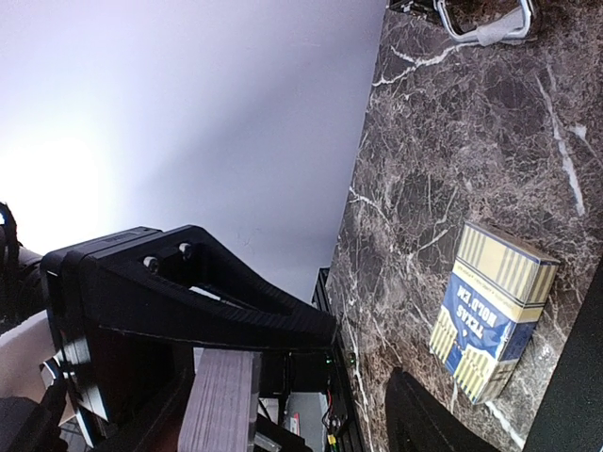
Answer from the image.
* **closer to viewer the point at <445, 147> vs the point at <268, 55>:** The point at <445, 147>
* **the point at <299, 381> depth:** 42.3 cm
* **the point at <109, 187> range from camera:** 50.5 cm
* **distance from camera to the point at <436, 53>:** 25.0 cm
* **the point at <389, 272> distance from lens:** 32.8 cm
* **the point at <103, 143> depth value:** 46.9 cm
